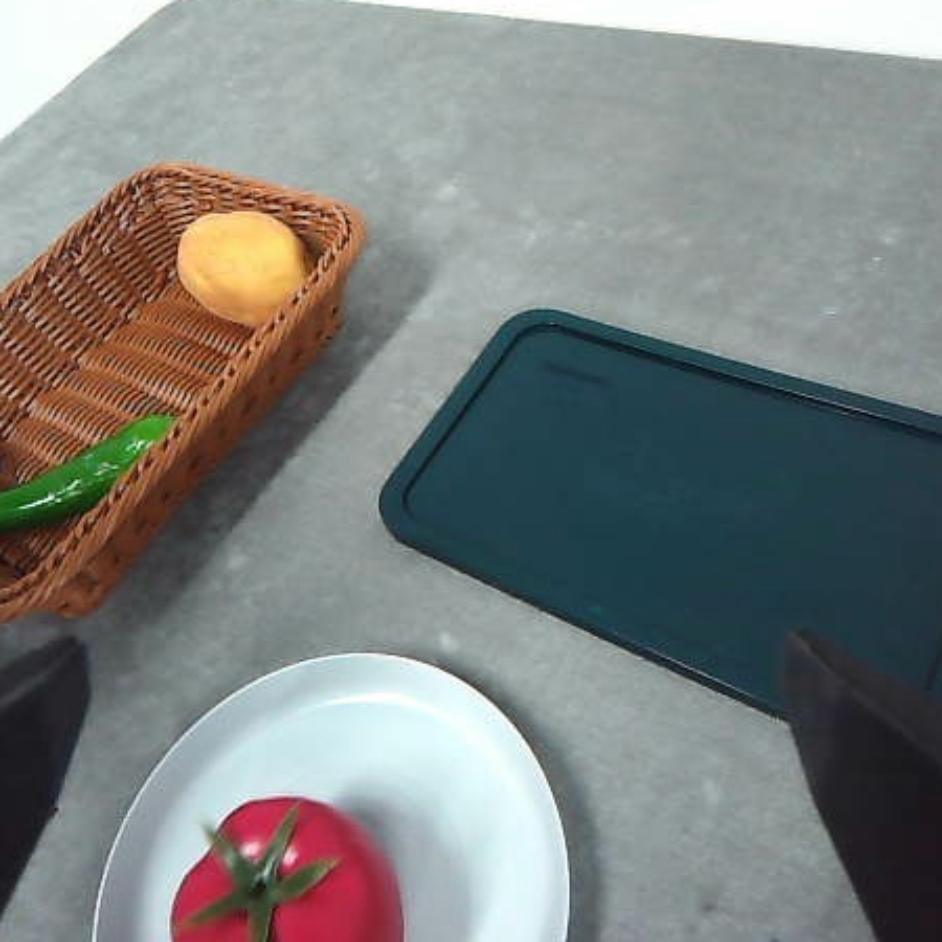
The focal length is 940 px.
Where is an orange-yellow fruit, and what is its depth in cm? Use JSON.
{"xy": [243, 264], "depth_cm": 51.9}
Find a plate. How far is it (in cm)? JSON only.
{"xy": [419, 773], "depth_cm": 38.6}
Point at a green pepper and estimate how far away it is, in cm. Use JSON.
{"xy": [28, 486], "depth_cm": 49.1}
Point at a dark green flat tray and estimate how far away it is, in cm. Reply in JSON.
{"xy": [710, 503], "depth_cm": 43.4}
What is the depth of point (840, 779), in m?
0.106
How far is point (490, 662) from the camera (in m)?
0.415
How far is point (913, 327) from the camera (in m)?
0.472
